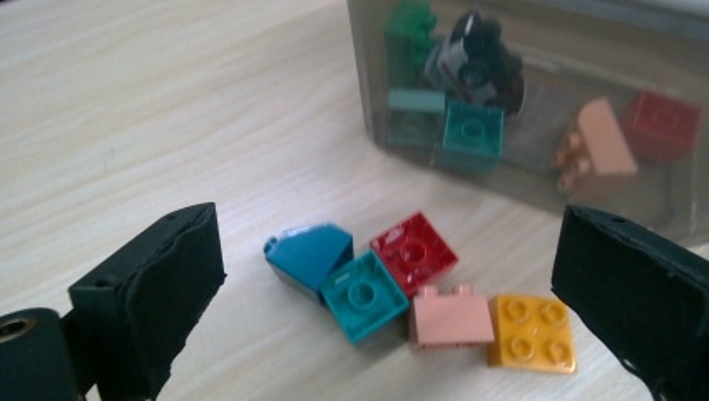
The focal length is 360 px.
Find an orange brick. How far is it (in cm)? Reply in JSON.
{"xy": [532, 346], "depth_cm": 15.6}
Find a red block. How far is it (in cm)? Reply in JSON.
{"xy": [412, 249], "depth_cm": 18.2}
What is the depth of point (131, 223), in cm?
21.4
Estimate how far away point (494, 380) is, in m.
0.17
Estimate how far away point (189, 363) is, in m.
0.18
